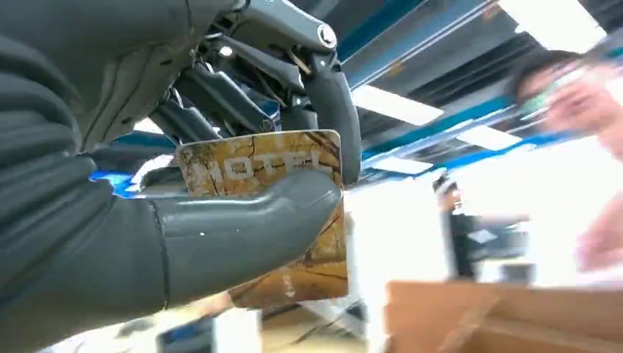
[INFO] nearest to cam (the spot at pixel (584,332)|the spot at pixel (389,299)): The spot at pixel (584,332)
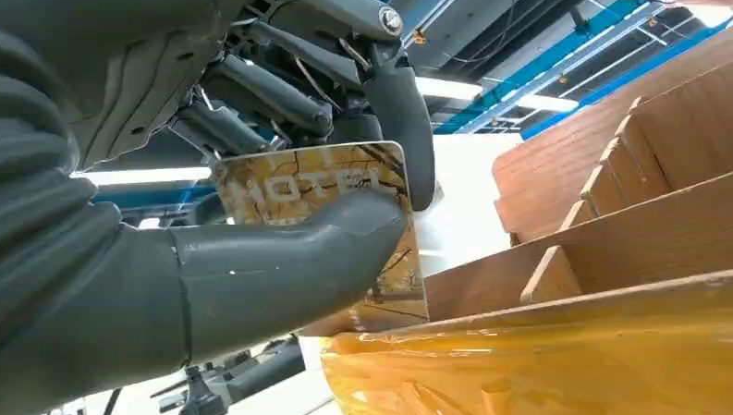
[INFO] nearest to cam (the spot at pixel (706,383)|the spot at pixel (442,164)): The spot at pixel (706,383)
